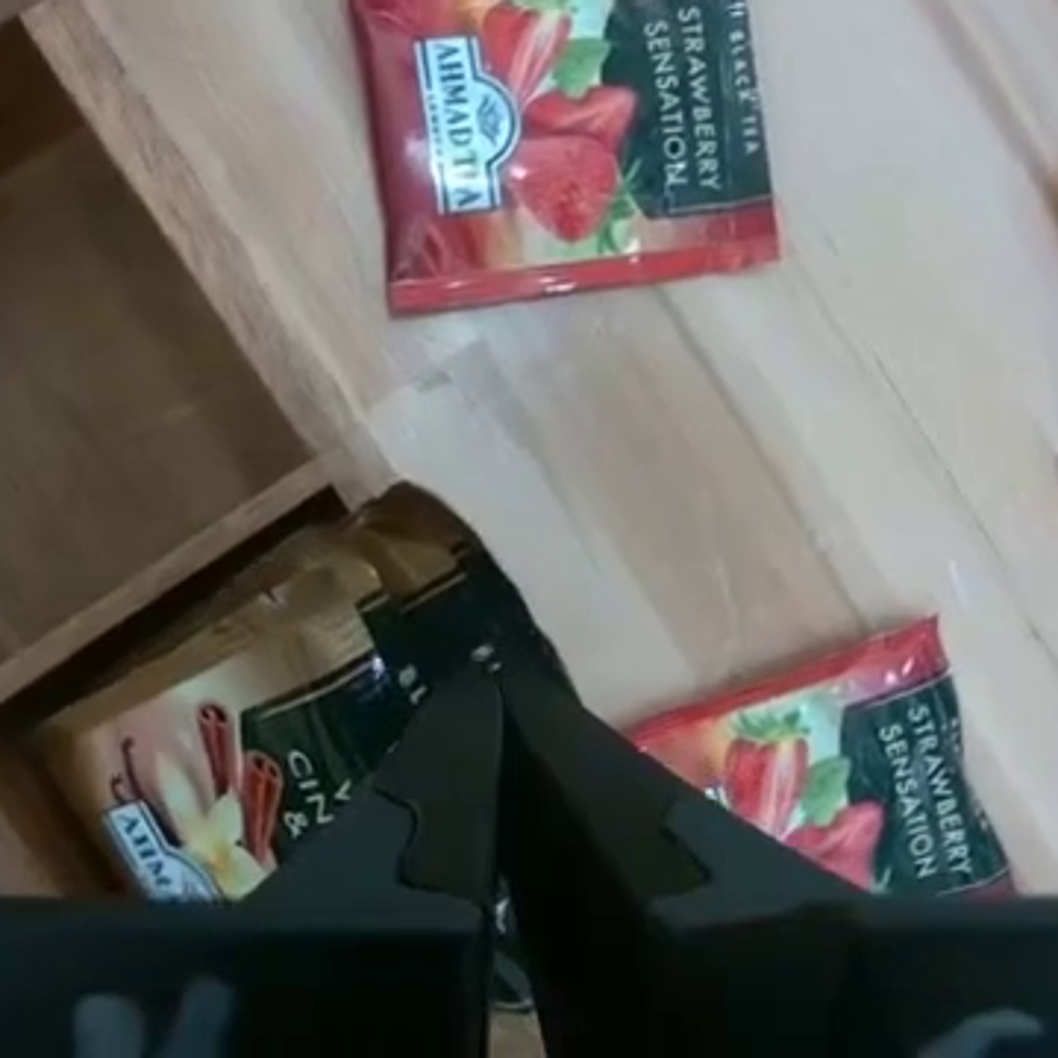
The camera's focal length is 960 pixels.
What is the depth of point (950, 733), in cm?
18.9
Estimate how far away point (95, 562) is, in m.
0.173
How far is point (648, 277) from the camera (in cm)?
18.3
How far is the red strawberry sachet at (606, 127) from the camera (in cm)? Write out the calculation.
Physical size: about 7.4 cm
Opposite edges: (377, 157), (758, 108)
Size in the image = sqrt((758 - 377)^2 + (157 - 108)^2) = 384 px
Depth = focal length * physical size / size in the image = 960 * 7.4 / 384 = 18.5 cm
